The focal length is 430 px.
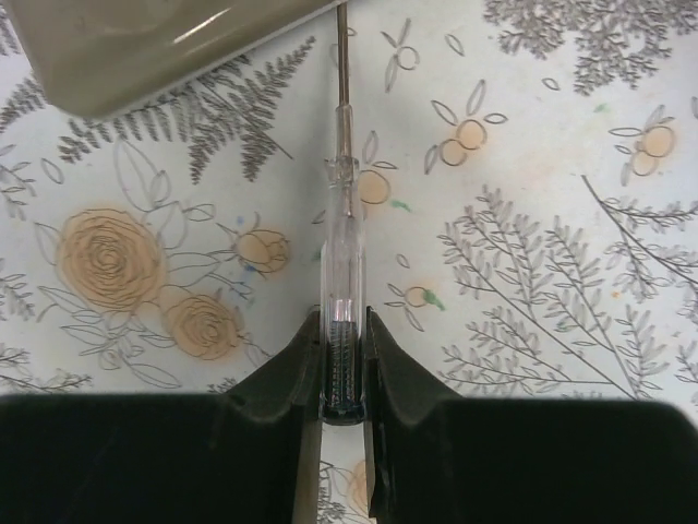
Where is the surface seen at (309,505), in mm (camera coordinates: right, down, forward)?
(-7, 44, 79)

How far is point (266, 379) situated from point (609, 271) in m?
0.129

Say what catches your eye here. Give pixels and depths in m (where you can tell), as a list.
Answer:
- remote (142,44): 0.117 m
- clear-handled screwdriver (341,262)

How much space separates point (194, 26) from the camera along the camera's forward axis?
118 mm

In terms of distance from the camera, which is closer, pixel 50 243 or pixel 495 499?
pixel 495 499

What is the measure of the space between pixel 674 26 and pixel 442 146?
0.076 metres

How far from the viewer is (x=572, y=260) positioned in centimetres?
15.0

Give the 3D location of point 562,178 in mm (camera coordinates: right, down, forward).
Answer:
(71, -29, 142)

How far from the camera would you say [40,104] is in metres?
0.140

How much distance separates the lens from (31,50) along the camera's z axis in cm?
12.6

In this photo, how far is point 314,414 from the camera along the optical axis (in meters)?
0.087

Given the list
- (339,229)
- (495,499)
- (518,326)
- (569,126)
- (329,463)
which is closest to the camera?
(495,499)

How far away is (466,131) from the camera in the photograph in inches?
5.46

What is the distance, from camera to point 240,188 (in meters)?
0.146

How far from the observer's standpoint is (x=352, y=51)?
132 millimetres

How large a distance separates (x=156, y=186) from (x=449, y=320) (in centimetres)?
11.5

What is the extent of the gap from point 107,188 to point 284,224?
6.3cm

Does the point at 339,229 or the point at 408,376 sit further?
the point at 339,229
